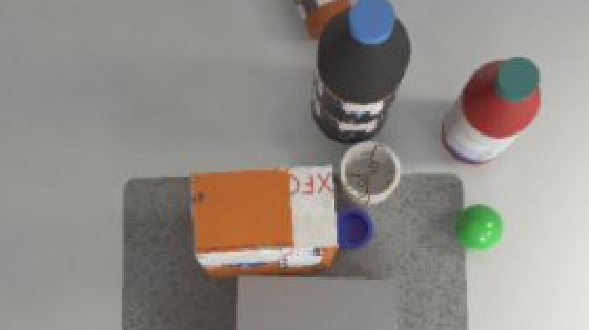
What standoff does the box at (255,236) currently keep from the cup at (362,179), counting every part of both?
About 1.9 centimetres
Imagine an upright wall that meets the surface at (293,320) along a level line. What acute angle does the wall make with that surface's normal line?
About 0°
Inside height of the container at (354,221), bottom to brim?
About 1.3 centimetres
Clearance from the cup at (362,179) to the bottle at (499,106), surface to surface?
About 5.1 centimetres
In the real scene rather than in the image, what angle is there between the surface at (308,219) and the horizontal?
About 0°
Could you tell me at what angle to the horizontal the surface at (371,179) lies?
About 0°
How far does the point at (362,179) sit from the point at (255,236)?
About 19.7 centimetres
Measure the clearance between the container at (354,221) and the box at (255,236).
About 0.6 centimetres
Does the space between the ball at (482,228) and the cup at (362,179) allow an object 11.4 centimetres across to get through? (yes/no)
No
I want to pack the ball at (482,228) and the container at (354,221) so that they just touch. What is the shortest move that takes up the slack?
About 7.0 centimetres
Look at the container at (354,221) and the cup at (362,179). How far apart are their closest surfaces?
About 0.6 centimetres
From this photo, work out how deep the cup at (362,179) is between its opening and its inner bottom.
About 3.9 centimetres
